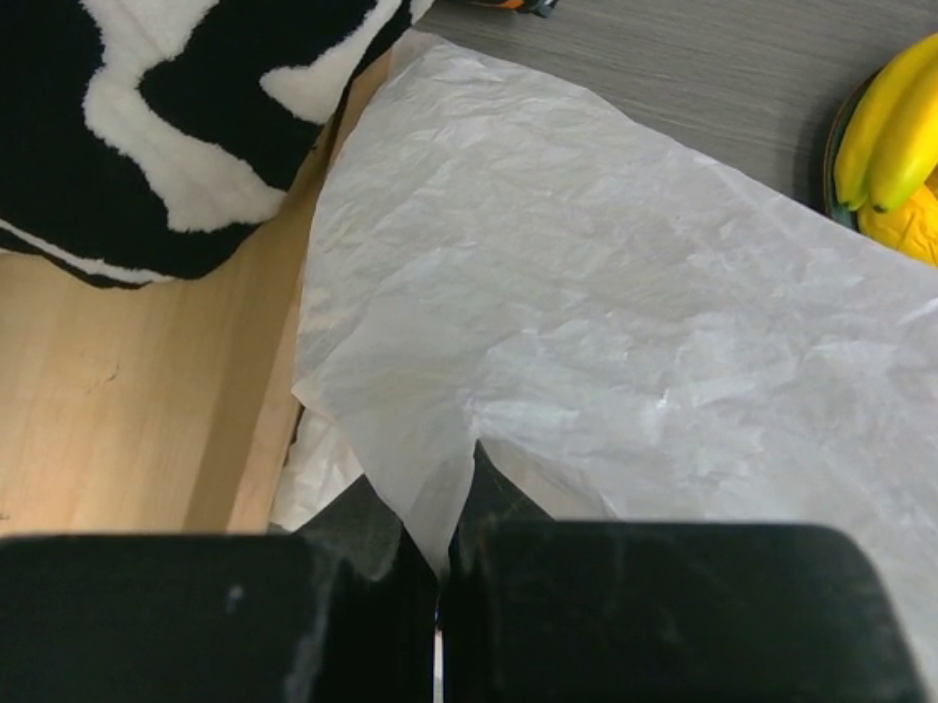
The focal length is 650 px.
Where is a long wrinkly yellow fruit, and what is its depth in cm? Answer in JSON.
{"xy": [902, 70], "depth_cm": 41.2}
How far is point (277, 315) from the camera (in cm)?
37.3
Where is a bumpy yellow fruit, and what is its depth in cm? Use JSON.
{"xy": [917, 230], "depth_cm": 41.0}
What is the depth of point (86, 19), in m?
0.19
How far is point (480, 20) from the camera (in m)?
0.42
